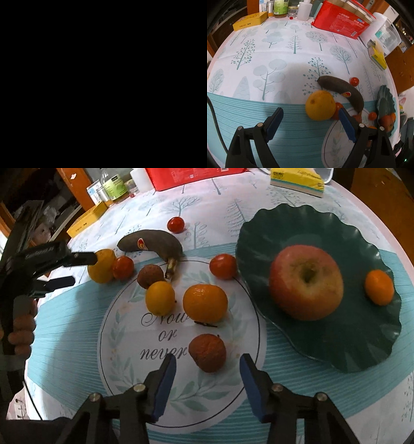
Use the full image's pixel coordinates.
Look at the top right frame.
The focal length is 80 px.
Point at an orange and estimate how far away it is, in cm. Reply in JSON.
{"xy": [320, 105], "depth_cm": 11.7}
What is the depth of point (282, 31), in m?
0.226
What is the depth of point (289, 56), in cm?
19.1
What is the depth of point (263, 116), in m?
0.129
